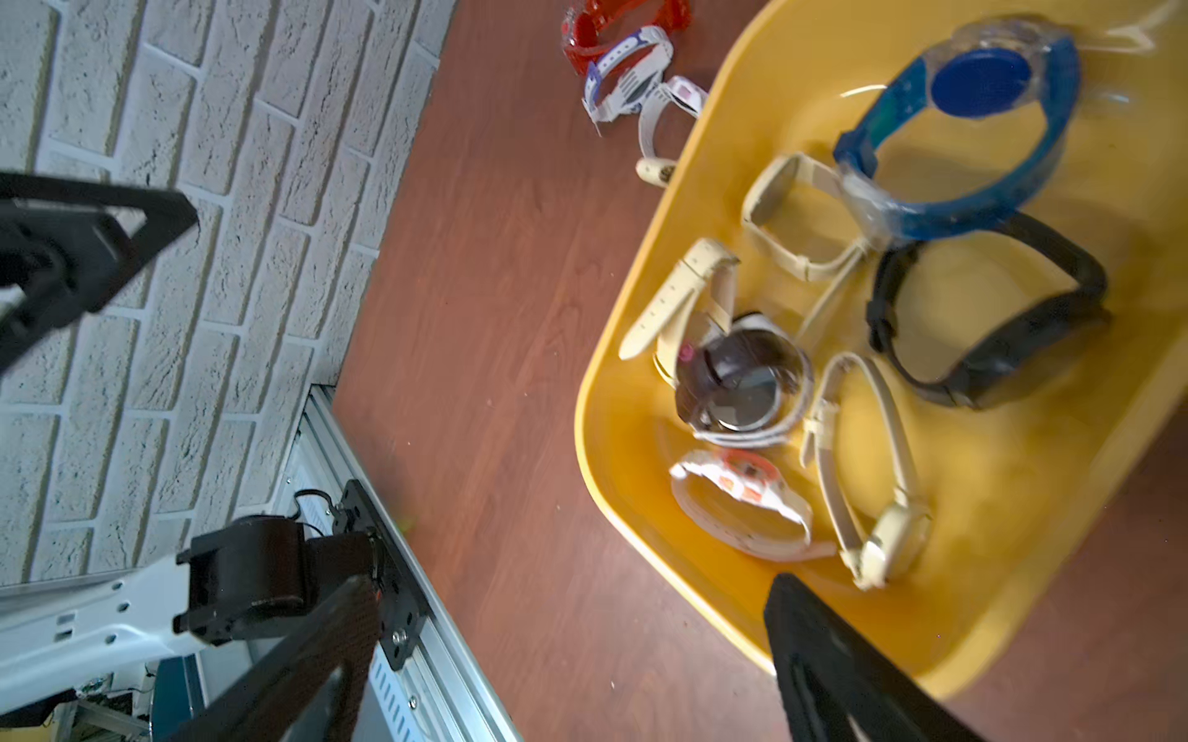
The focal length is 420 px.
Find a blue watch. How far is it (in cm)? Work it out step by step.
Pixel: (1008, 63)
Opposite edges: (909, 64), (1026, 201)
Size in pixels = √((1026 - 909)² + (201 - 64)²) = 180 px
Actual size ≈ 7.0 cm
Depth = focal length · actual size / size in pixels = 420 · 7.0 / 180 = 16.3 cm
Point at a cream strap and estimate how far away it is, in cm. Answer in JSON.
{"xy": [707, 264], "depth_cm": 18.0}
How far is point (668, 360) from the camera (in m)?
0.21
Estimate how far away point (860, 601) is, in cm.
16.7
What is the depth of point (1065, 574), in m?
0.15
